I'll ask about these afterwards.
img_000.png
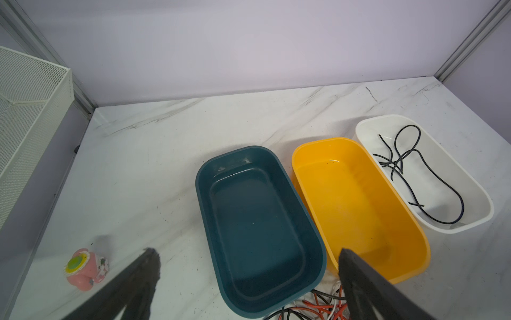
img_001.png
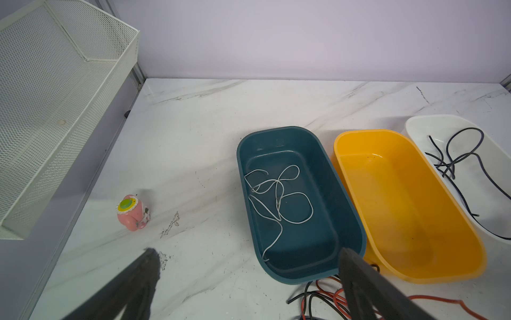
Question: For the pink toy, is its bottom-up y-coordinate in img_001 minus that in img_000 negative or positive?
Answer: Positive.

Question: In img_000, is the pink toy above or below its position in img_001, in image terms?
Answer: Below.

